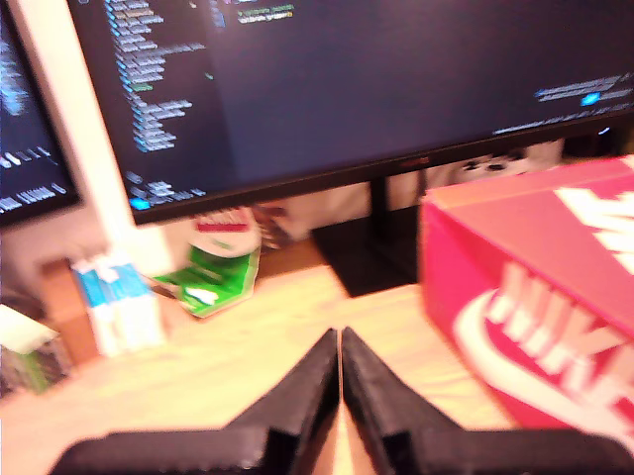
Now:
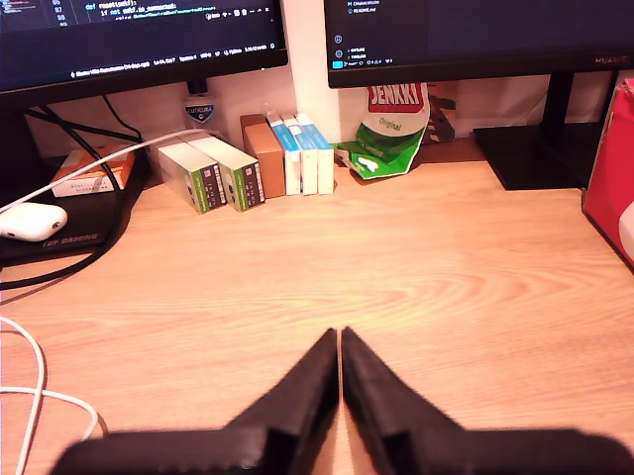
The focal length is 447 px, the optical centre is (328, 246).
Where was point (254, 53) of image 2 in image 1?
[38, 203]
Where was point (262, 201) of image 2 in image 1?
[72, 375]
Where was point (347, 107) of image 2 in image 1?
[172, 229]
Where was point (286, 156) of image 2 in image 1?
[93, 315]
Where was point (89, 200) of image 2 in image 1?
out of view
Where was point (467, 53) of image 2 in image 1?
[279, 175]
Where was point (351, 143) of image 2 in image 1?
[182, 272]
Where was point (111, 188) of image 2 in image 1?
out of view
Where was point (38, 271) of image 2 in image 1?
out of view
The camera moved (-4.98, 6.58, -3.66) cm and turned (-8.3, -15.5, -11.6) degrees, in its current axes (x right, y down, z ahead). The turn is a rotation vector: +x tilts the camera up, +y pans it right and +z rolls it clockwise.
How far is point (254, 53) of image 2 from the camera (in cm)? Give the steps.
Match in image 1: (38, 203)
Lens distortion: small
Corrected for the turn = (38, 203) rotated by (8.3, 15.5, 11.6) degrees = (200, 104)
Shift in x = 200 - 254 = -54 px
Pixels from centre = 200 - 328 = -128 px
Depth = (focal length * move right - pixels from centre * move ahead) / shift = (447 * (-4.98) - (-128) * (-3.66)) / (-54) = (-2226.06 - 468.48) / (-54) = -2694.54 / (-54) = 49.9 cm
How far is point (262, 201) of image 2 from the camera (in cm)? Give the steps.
Match in image 1: (72, 375)
Lens distortion: small
Corrected for the turn = (72, 375) rotated by (8.3, 15.5, 11.6) degrees = (206, 262)
Shift in y = 262 - 201 = 61 px
Pixels from centre = 262 - 246 = 16 px
Depth = (focal length * move down - pixels from centre * move ahead) / shift = (447 * 6.58 - 16 * (-3.66)) / 61 = (2941.26 - (-58.56)) / 61 = 2999.82 / 61 = 49.2 cm
